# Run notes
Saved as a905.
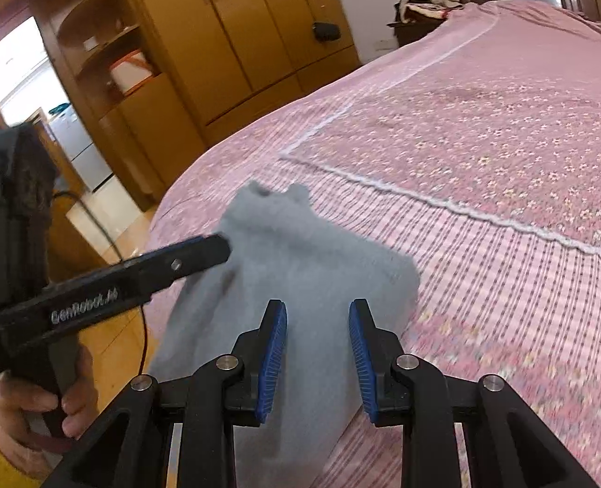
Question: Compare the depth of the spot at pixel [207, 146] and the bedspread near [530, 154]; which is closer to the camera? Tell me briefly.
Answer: Closer: the bedspread near [530, 154]

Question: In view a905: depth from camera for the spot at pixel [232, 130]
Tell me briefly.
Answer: 1.615 m or so.

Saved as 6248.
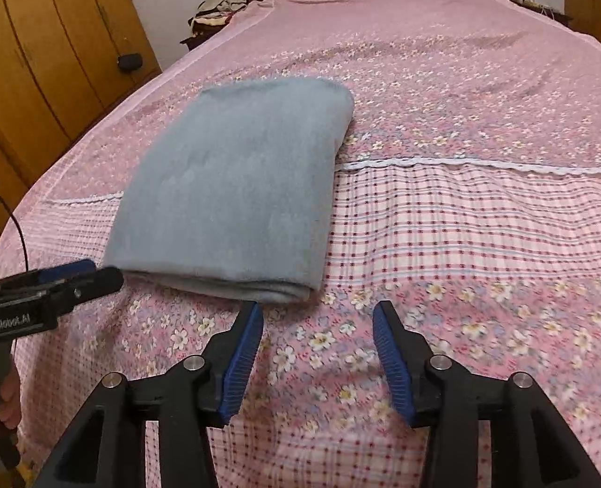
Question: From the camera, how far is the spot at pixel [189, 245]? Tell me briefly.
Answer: That's 0.167 m.

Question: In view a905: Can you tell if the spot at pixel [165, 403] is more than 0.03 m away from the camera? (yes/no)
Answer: Yes

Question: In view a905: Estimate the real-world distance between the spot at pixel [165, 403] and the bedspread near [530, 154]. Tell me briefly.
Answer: Around 0.334 m, point to point.

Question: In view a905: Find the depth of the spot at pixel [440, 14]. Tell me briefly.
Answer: That's 1.088 m.

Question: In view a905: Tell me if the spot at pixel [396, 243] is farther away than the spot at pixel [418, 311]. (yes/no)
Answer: Yes

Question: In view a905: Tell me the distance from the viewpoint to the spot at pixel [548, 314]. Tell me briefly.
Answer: I'd say 0.124 m.

